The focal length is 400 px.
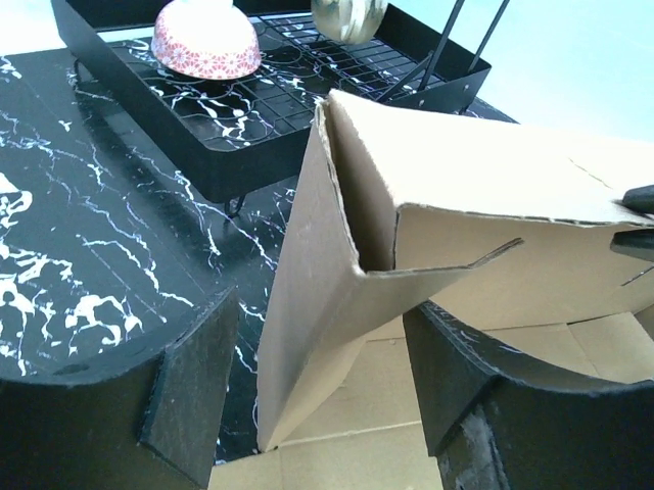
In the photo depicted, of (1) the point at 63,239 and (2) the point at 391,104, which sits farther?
(2) the point at 391,104

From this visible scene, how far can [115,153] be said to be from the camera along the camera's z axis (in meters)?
0.343

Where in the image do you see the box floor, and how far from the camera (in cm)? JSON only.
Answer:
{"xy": [409, 449], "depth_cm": 23.8}

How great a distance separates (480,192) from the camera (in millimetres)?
98

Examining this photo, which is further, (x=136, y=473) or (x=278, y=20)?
(x=278, y=20)

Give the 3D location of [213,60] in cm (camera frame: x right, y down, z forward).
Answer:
(-11.6, -18.9, 39.8)

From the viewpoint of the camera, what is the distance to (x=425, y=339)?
112 millimetres

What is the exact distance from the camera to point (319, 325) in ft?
0.365

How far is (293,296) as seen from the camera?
141mm

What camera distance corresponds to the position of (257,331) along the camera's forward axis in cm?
26.7

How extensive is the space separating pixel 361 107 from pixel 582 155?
9.5 centimetres

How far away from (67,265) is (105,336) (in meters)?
0.062

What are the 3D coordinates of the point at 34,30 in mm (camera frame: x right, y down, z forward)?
(-311, -231, 417)

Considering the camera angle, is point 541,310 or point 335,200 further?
point 541,310

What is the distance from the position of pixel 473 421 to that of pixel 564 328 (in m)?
0.279

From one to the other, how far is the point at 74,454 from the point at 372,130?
3.72 inches

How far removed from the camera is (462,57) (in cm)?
51.8

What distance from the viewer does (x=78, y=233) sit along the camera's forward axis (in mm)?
283
